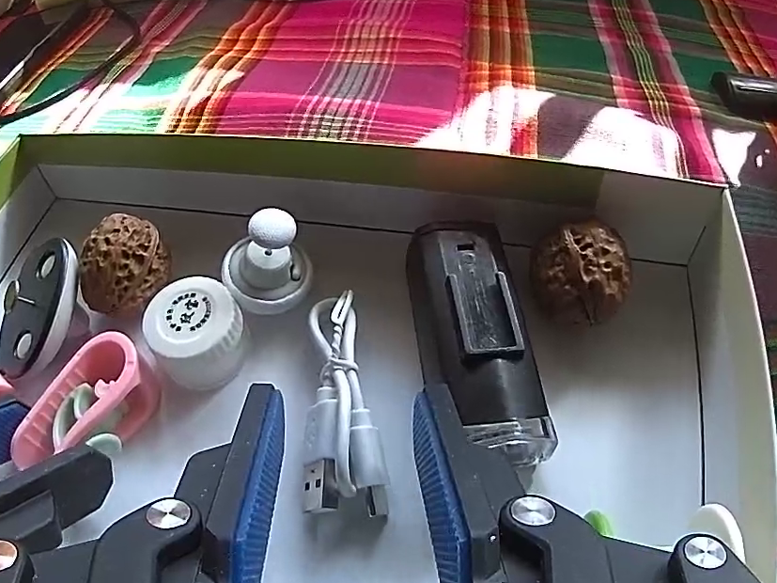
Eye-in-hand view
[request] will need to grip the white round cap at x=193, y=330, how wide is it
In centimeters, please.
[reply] 2.6 centimeters
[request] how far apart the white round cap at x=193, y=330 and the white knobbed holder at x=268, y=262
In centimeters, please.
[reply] 2.7 centimeters
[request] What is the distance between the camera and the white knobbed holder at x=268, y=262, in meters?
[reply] 0.156 meters
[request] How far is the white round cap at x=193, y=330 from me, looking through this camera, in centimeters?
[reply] 14.6 centimeters
